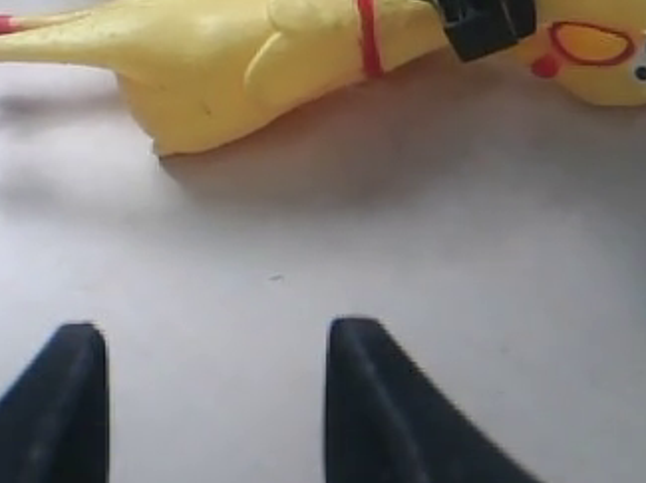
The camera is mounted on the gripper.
> i need the depth for the spot at (617, 388)
Measure in mm. Just the number.
404
> Which has the lower depth value, the spot at (2, 66) or the spot at (66, 281)?
spot at (66, 281)
> What's the camera depth reading for the spot at (74, 36) in mm? Just the number.
415
> Who's closer to the camera, the spot at (205, 24) or the spot at (46, 104)?
spot at (205, 24)
